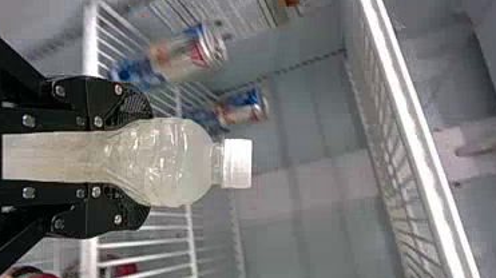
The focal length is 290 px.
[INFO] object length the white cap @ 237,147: 27 mm
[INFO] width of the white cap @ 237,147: 15 mm
